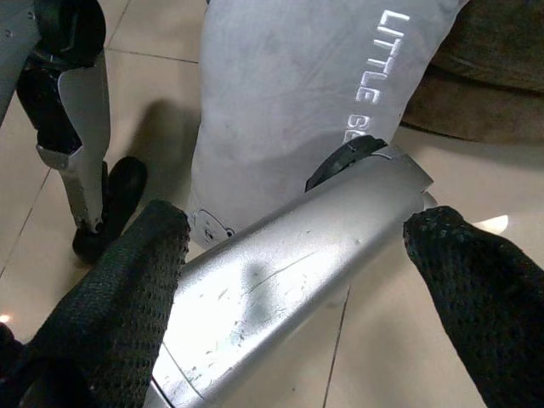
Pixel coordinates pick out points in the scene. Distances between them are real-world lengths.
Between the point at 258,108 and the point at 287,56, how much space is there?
5.9cm

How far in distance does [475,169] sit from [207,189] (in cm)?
43.0

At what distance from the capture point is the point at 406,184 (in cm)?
22.8

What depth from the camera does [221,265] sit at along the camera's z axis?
17.3 cm

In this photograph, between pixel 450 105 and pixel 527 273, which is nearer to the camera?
pixel 527 273

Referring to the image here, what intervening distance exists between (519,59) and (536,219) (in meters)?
0.294

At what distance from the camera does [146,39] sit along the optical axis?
711mm

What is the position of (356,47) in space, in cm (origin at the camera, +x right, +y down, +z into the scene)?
(7.1, -12.9, 28.7)

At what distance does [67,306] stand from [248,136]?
31.8 centimetres

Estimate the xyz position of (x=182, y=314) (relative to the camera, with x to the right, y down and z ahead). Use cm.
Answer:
(-4.1, 5.3, 15.6)

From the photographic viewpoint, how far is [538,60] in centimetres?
33.3

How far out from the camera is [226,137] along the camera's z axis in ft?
1.265

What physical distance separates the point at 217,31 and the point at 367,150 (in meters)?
0.205

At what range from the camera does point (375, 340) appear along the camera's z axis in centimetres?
49.4

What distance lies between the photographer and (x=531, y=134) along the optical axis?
0.477m

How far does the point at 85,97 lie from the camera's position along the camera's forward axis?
406 millimetres

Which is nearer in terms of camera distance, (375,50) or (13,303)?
(375,50)

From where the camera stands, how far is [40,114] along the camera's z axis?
0.388 m

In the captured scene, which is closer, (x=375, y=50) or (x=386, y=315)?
(x=375, y=50)

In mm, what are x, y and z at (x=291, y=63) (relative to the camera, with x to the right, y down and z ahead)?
(18, -126, 314)

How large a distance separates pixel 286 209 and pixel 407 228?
105 millimetres

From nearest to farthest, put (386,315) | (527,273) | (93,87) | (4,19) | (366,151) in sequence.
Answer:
(527,273)
(366,151)
(4,19)
(93,87)
(386,315)

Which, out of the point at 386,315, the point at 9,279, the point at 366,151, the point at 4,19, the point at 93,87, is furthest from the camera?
the point at 9,279
